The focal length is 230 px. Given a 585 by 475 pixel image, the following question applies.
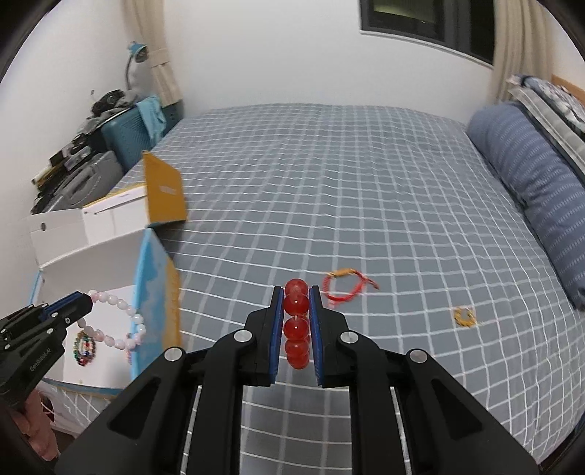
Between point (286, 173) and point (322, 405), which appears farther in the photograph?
point (286, 173)

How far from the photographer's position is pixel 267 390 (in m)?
0.233

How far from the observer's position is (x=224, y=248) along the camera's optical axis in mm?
408

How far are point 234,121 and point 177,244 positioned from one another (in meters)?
0.704

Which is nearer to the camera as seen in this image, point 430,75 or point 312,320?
point 312,320

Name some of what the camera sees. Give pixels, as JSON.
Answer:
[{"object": "pink bracelet", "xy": [117, 321]}]

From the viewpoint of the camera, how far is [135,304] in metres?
0.195

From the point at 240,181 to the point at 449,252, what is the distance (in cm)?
53.5

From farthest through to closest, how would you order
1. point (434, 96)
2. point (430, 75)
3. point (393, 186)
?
point (434, 96), point (430, 75), point (393, 186)

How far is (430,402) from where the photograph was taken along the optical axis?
0.041 meters

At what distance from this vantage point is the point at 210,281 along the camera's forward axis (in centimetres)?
35.0

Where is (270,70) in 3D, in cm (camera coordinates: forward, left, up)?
(84.0, 13.3, 79.0)

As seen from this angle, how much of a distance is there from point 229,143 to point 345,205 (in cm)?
56.0

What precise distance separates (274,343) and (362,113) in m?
0.997

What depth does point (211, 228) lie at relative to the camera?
455mm

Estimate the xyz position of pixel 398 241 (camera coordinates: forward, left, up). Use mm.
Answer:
(401, -192, -5)

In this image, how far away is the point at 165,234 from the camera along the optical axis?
45.1 cm

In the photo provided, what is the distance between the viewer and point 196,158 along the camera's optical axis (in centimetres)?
72.7
